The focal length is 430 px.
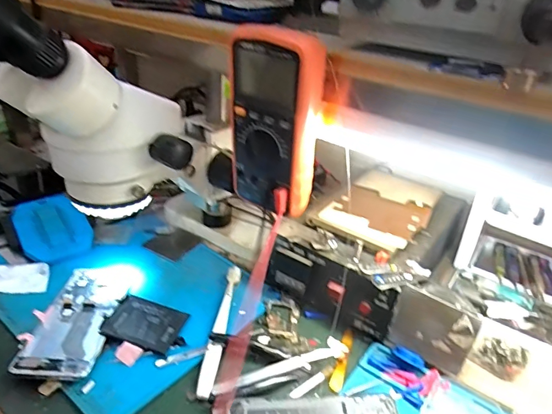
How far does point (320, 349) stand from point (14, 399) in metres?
0.297

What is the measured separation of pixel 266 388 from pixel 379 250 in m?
0.187

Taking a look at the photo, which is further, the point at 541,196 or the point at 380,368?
the point at 541,196

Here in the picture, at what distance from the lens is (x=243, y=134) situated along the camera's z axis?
435 millimetres

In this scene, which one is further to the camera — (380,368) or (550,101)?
(380,368)

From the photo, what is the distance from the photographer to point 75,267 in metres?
0.542

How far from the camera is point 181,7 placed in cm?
52.7

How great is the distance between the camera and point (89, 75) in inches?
13.77

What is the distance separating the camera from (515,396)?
0.446 metres

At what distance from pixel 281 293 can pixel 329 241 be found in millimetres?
100

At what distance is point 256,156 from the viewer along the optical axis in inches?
17.21

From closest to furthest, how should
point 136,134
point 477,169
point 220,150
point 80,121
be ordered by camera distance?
point 80,121 → point 136,134 → point 220,150 → point 477,169

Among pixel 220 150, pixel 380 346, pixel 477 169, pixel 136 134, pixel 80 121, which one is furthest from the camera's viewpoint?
pixel 477 169

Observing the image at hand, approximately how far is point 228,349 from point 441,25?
0.362m

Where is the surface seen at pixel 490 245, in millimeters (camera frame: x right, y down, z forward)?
(328, 59, 661)

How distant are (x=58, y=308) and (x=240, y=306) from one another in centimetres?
20.2

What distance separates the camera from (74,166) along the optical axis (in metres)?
0.420

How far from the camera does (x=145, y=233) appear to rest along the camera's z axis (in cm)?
63.1

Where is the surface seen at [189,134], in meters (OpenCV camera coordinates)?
(-0.111, -0.094, 0.556)

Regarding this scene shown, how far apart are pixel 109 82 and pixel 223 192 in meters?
0.236

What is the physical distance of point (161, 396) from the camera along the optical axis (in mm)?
408

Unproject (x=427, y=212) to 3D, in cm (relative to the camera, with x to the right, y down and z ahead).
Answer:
(19.0, 0.7, 54.2)

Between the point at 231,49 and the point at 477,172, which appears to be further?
the point at 477,172
